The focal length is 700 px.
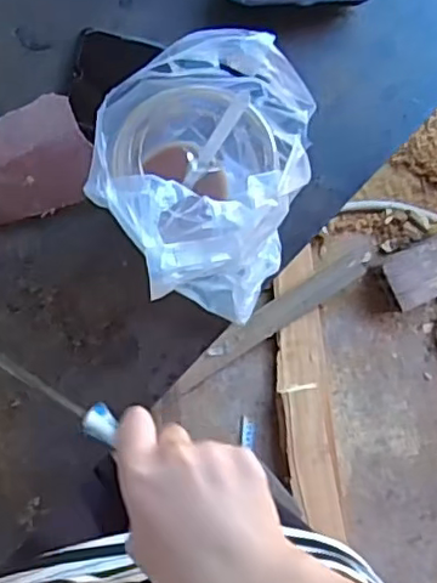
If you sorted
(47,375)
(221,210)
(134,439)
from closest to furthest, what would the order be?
(221,210) → (134,439) → (47,375)

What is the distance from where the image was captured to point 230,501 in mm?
366

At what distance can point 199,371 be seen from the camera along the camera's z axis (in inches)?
47.03

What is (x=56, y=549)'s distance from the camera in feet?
1.622

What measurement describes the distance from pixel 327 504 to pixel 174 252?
0.964 metres

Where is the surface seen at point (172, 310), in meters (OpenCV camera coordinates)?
(-0.032, 0.013, 0.485)

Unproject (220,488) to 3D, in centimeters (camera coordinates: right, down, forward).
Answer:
(0.0, 10.0, 36.8)

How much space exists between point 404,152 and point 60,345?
0.976 meters

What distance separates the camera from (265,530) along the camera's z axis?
0.363 m

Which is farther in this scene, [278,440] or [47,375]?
[278,440]

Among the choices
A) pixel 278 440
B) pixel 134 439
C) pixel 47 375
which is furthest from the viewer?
pixel 278 440

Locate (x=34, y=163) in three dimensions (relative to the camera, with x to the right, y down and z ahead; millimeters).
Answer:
(-120, -83, 445)

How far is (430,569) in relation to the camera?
4.242 feet

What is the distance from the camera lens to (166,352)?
48.3cm

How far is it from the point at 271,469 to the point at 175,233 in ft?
3.103

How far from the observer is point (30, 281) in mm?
467

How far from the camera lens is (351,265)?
1.241 meters

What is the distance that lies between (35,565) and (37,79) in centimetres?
33.3

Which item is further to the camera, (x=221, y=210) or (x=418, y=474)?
(x=418, y=474)

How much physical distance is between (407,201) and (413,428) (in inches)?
15.96

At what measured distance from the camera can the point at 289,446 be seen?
1200 millimetres

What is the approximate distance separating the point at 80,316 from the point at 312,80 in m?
0.237

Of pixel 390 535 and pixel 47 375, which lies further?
pixel 390 535
